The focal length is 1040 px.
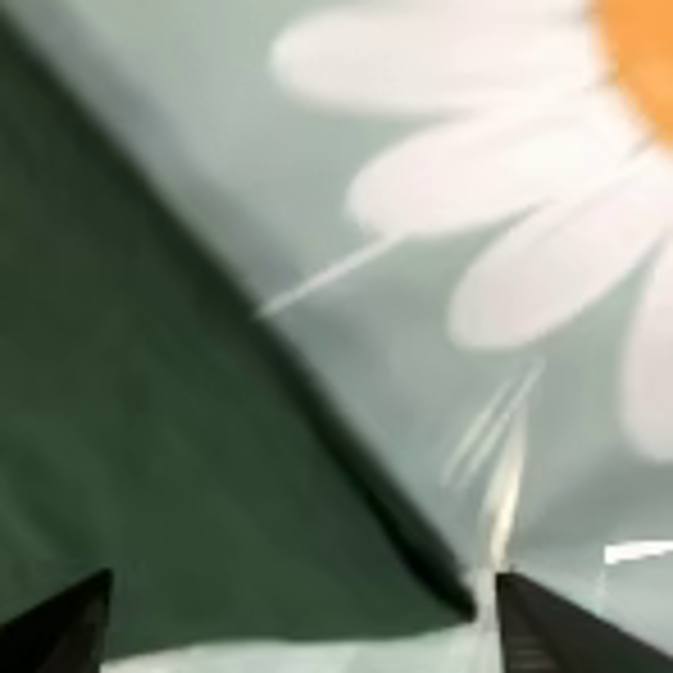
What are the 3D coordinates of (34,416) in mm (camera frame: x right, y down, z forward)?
(-66, 17, 224)

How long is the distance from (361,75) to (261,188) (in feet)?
0.088

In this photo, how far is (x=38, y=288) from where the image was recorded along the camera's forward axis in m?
0.198

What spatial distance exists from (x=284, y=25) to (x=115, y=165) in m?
0.043

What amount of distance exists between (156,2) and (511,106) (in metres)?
0.053

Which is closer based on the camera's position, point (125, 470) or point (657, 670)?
point (657, 670)

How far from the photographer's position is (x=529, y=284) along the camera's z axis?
0.151 metres

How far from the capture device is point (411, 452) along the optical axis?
180mm

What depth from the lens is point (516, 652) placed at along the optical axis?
0.183 meters

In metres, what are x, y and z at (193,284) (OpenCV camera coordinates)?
(-0.025, -0.009, 0.180)

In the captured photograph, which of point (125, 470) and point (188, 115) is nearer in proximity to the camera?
point (188, 115)

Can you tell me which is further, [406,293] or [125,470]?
[125,470]

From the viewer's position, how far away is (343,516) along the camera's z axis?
0.198 meters

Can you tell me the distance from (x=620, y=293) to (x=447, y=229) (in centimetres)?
2.6

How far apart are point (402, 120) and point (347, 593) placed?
0.107 m

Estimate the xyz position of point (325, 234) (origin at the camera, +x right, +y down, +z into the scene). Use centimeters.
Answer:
(-0.2, -1.6, 16.1)

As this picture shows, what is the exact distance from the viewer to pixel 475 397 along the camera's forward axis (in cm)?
16.7

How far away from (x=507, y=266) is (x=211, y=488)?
3.48 inches

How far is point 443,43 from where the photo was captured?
13.6cm

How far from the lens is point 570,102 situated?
5.23 inches

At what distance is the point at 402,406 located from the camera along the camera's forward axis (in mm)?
175
